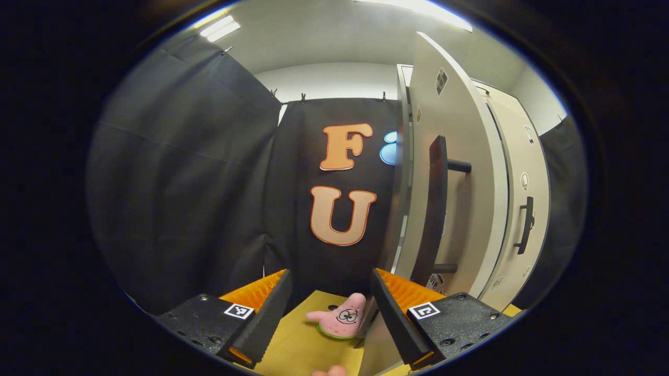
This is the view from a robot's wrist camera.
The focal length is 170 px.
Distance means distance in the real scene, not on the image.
Measure how far pixel [327, 140] and pixel [320, 163] are from each other. A rough figure will do. Say it as you would aloud. -> sixteen centimetres
Estimate how far pixel [271, 127] lies from pixel [369, 171] in the physical scene. A rough figure will do. Say it as you would aloud. -> sixty-three centimetres
What's the camera's distance to pixel [256, 150]? A rough figure will do. Say it as you would aloud. -> seventy-four centimetres
Calculate the distance from pixel [252, 80] to pixel [392, 141]. A rough figure will do. Say it as you would aloud. -> eighty-six centimetres
Find the depth of pixel [327, 140]. A rough figure will do. Say it as you would aloud. -> eighty-seven centimetres
Depth of pixel [252, 80] from the viewer? A rough figure will do. Say it as you would aloud. -> sixty-four centimetres
how far away is pixel [320, 163] from the camera in this shot
A rough figure will do. Say it as you would aloud. -> eighty-five centimetres
